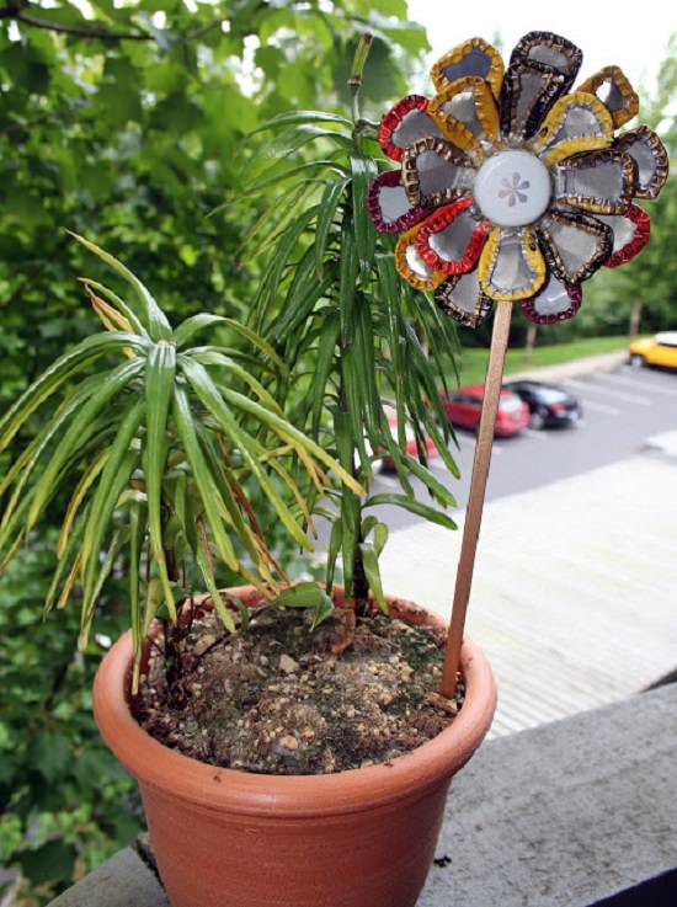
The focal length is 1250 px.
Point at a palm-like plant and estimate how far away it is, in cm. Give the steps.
Location: (352, 331)
Endpoints: (308, 115), (382, 602)
Apparent size = sqrt((382 - 308)**2 + (602 - 115)**2) = 493 px
True size ~ 23.4 cm
Depth = focal length * true size / apparent size = 1250 * 23.4 / 493 = 59.3 cm
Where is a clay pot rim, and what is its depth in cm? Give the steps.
Location: (293, 789)
Endpoints: (116, 752), (478, 745)
Apparent size = sqrt((478 - 116)**2 + (752 - 745)**2) = 362 px
True size ~ 14.9 cm
Depth = focal length * true size / apparent size = 1250 * 14.9 / 362 = 51.5 cm
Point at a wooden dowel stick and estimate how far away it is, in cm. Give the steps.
Location: (476, 494)
Endpoints: (447, 693), (506, 302)
Apparent size = sqrt((506 - 447)**2 + (693 - 302)**2) = 395 px
True size ~ 17.3 cm
Depth = focal length * true size / apparent size = 1250 * 17.3 / 395 = 54.7 cm
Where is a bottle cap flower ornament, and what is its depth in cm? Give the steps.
Location: (510, 209)
Endpoints: (441, 692), (539, 32)
Apparent size = sqrt((539 - 441)**2 + (692 - 32)**2) = 667 px
True size ~ 27.3 cm
Depth = focal length * true size / apparent size = 1250 * 27.3 / 667 = 51.2 cm
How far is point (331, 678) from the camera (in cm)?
58.6
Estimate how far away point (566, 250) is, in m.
0.519
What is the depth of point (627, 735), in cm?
71.3
